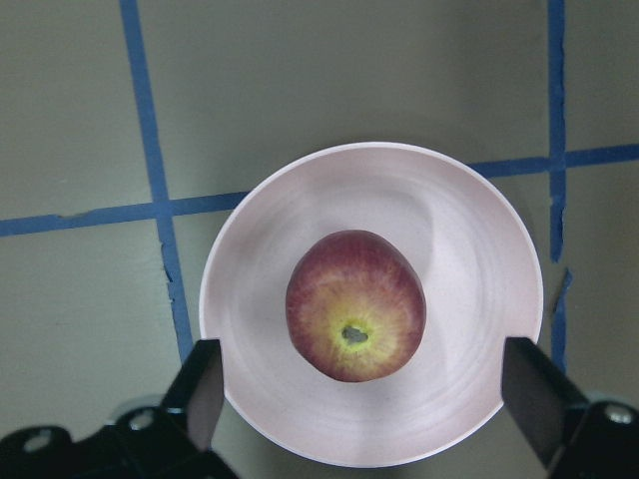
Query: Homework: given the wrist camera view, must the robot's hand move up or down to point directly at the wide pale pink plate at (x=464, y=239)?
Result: up
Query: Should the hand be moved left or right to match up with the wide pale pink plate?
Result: right
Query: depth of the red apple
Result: 21.6 cm
